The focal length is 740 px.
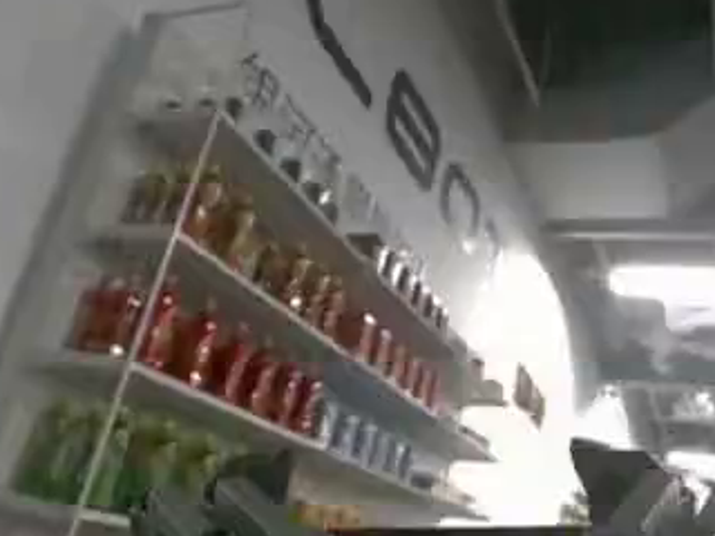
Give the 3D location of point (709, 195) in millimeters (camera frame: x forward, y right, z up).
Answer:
(5772, 2823, 583)

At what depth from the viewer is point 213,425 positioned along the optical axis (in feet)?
6.459

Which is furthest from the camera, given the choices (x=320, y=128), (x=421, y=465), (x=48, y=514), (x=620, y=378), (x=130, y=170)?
(x=620, y=378)

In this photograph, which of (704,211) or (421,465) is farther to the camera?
(704,211)

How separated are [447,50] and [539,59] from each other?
50.56 inches

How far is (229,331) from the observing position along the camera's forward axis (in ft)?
7.090

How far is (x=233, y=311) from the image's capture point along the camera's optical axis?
2095mm

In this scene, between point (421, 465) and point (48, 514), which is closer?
point (48, 514)

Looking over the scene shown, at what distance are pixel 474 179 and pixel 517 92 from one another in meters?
1.089

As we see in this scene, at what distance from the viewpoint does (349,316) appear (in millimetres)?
2789

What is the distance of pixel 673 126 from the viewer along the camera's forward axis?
453.6 centimetres

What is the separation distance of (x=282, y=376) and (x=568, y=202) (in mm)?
3824

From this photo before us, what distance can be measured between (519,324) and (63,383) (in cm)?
424.5

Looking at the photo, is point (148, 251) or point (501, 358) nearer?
point (148, 251)

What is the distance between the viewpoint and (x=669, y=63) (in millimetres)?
4769

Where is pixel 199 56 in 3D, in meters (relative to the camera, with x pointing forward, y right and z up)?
(2.176, -0.450, 0.606)

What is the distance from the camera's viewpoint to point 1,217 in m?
1.725

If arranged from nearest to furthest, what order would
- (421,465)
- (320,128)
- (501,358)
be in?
(320,128)
(421,465)
(501,358)

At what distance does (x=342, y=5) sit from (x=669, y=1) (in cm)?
264.4

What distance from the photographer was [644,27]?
4929 mm

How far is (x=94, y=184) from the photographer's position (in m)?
1.864

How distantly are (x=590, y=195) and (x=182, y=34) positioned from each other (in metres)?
3.930

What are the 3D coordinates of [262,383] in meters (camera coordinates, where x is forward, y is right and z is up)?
(2.196, -0.277, -0.339)
